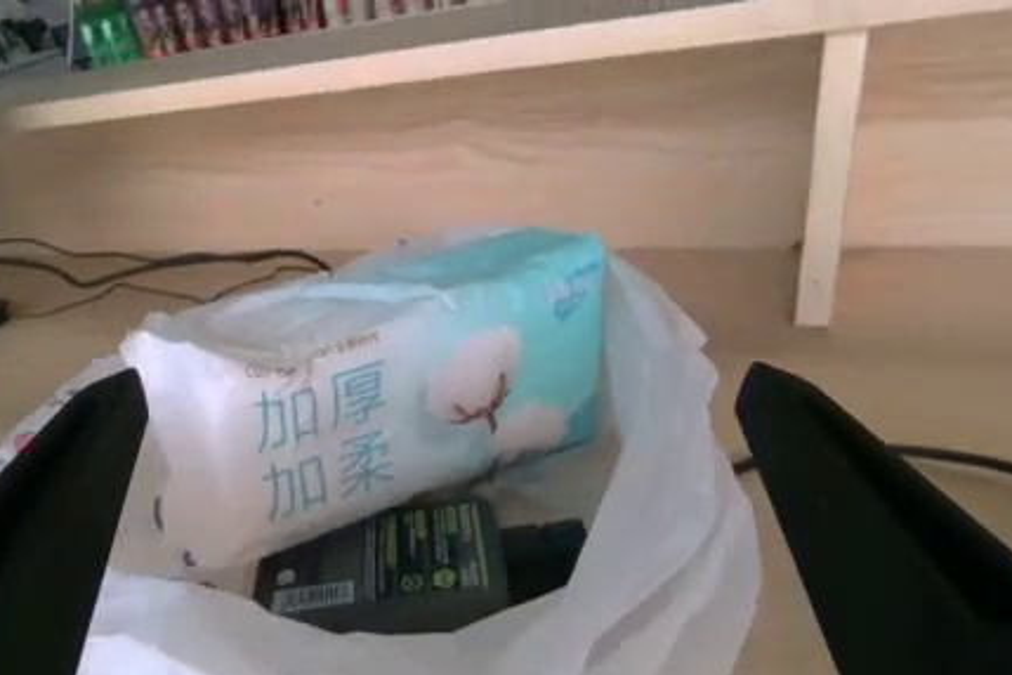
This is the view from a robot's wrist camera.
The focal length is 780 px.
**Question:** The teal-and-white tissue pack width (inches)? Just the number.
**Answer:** 3.7

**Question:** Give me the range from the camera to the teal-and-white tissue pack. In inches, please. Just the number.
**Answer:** 11.1

